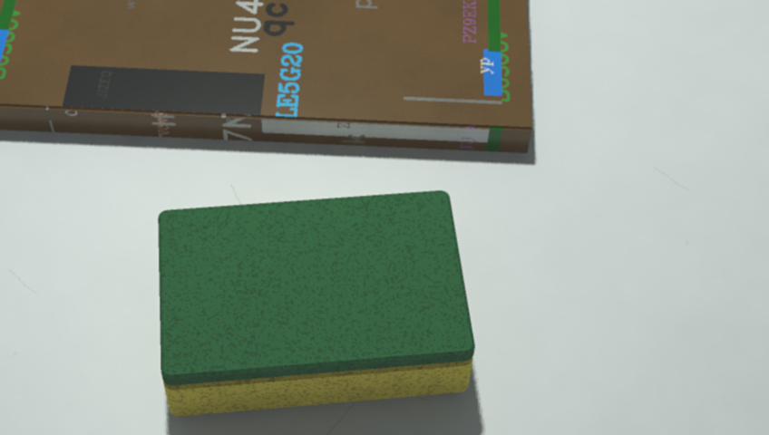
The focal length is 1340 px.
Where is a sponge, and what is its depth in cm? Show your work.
Location: (312, 303)
Edge pixels: (160, 314), (465, 290)
Size in the image = √((465 - 160)² + (314 - 290)²) = 306 px
Real size ≈ 9.4 cm
Depth = focal length · real size / size in the image = 1340 · 9.4 / 306 = 41.2 cm
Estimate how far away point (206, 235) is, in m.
0.42
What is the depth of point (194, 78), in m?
0.48
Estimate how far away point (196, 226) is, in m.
0.43
